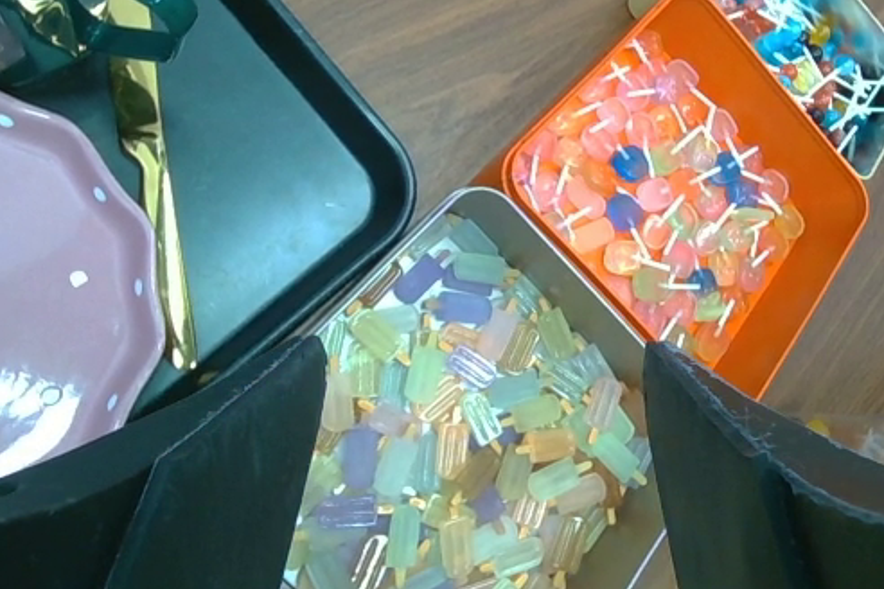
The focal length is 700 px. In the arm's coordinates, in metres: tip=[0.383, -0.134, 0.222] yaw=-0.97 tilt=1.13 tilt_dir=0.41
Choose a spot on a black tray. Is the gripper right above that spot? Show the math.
Black tray: pixel (291, 178)
Where the gripper would land: (340, 388)
Offset right in the picture ≈ -0.030 m
Offset up in the picture ≈ 0.100 m
Picture right, in the arm's axes = (cos(yaw), sin(yaw)) = (cos(-0.97), sin(-0.97)) = (0.565, -0.825)
Picture up, in the arm's axes = (-sin(yaw), cos(yaw)) = (0.825, 0.565)
Move = offset right × picture right + offset up × picture up = -0.030 × (0.565, -0.825) + 0.100 × (0.825, 0.565) = (0.066, 0.081) m
Target = tip + move = (0.383, -0.134) + (0.066, 0.081) = (0.449, -0.053) m
Length of the move = √(0.066² + 0.081²) = 0.104 m
Lined up (within 0.02 m)? 0.104 ≥ 0.02, so no
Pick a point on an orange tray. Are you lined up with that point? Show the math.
Orange tray: pixel (827, 193)
Where the gripper would land: (340, 388)
Offset right in the picture ≈ 0.297 m
Offset up in the picture ≈ 0.126 m
Picture right, in the arm's axes = (cos(yaw), sin(yaw)) = (cos(-0.97), sin(-0.97)) = (0.565, -0.825)
Picture up, in the arm's axes = (-sin(yaw), cos(yaw)) = (0.825, 0.565)
Move = offset right × picture right + offset up × picture up = 0.297 × (0.565, -0.825) + 0.126 × (0.825, 0.565) = (0.272, -0.174) m
Target = tip + move = (0.383, -0.134) + (0.272, -0.174) = (0.655, -0.308) m
Length of the move = √(0.272² + (-0.174)²) = 0.323 m
Lined up (within 0.02 m)? 0.323 ≥ 0.02, so no
